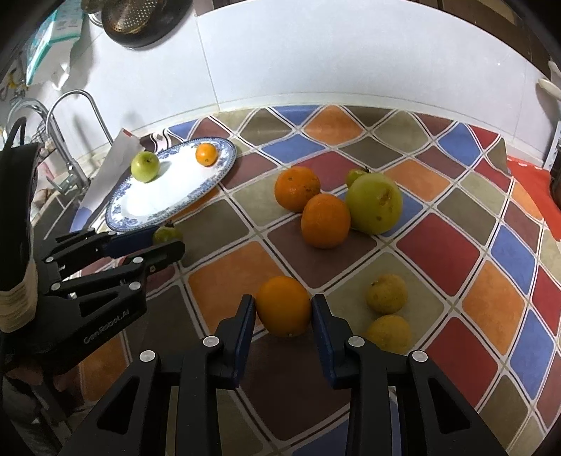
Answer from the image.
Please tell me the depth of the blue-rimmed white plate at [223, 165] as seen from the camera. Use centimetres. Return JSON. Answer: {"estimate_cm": 26.1}
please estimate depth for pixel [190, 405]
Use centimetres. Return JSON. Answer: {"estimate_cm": 4.2}
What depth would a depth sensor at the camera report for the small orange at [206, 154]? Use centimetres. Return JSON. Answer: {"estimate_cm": 27.2}
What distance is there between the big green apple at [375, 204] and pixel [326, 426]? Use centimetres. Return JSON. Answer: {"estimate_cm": 14.8}
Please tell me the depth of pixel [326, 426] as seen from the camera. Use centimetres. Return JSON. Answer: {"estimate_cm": 8.2}
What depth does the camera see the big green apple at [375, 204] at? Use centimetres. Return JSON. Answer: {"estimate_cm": 14.3}
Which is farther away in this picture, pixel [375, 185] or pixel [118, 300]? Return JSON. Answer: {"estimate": "pixel [375, 185]"}
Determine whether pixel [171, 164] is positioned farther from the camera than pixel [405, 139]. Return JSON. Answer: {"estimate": true}
